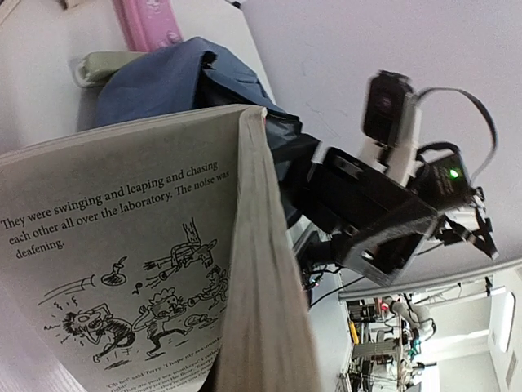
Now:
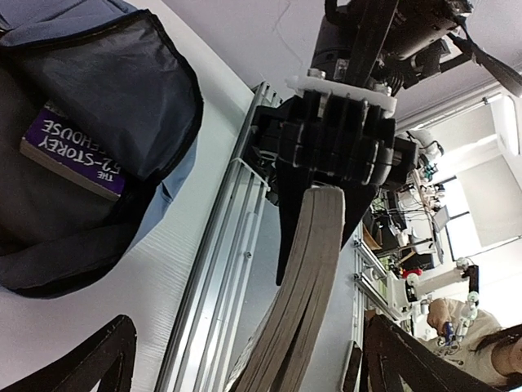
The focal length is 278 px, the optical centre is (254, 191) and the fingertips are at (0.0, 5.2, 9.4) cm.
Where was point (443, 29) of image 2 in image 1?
[466, 204]
